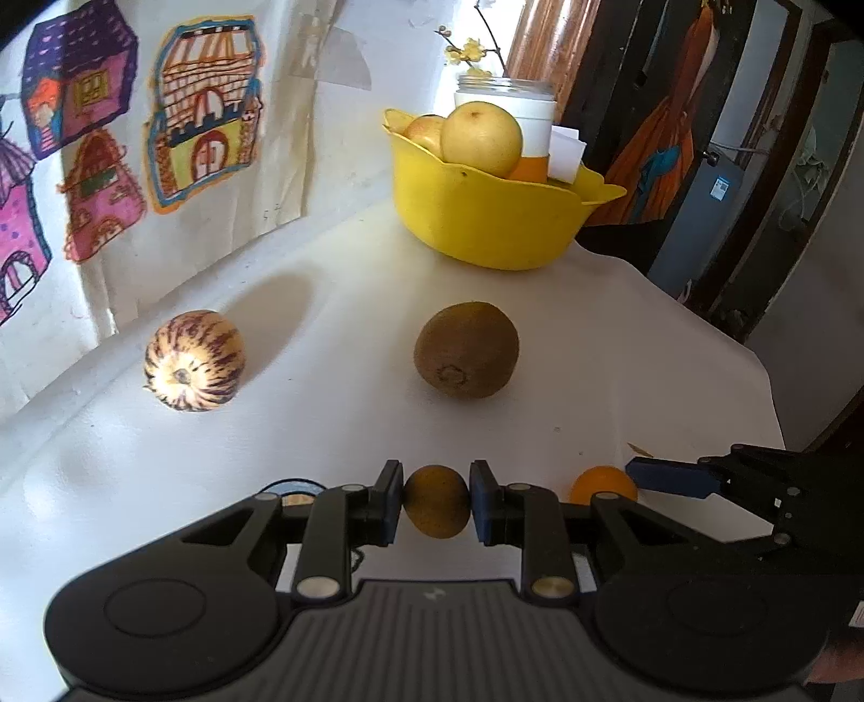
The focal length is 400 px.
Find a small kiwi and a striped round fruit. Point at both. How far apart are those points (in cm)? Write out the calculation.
Small kiwi: pixel (466, 349), depth ~ 20.3 cm
Striped round fruit: pixel (193, 357), depth ~ 15.7 cm
Gap across the image ~ 12.5 cm
Depth gap = 20.3 - 15.7 = 4.6 cm
Distance = sqrt(gap across the image**2 + depth gap**2) = sqrt(12.5**2 + 4.6**2) = 13.3 cm
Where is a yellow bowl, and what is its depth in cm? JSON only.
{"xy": [478, 217], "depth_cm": 27.4}
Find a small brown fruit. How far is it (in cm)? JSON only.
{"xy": [436, 500], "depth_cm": 12.3}
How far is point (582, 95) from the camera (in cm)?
46.5
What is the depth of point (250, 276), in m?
0.26
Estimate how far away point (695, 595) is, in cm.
4.9
